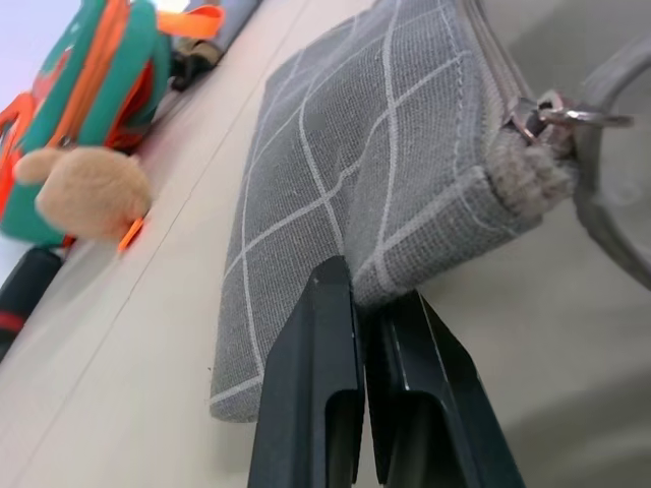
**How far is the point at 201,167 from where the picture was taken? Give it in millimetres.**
The camera is 339 millimetres from the point at 201,167.

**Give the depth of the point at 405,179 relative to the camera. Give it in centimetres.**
The point at 405,179 sits about 7.4 centimetres away.

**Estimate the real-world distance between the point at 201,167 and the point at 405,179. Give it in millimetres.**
~295 millimetres

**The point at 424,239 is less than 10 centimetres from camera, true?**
Yes

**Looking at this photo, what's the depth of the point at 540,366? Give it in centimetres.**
Close to 9.6 centimetres.

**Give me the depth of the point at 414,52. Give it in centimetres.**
About 9.9 centimetres from the camera.

